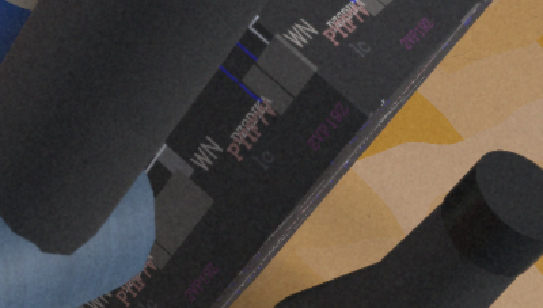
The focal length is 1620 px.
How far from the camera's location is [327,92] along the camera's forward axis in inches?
17.74

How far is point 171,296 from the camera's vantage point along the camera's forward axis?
1.693ft

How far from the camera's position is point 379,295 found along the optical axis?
46.3 centimetres

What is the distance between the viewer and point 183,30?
31.9 cm

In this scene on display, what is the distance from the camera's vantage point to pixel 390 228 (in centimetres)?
76.8

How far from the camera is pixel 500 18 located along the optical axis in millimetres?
926
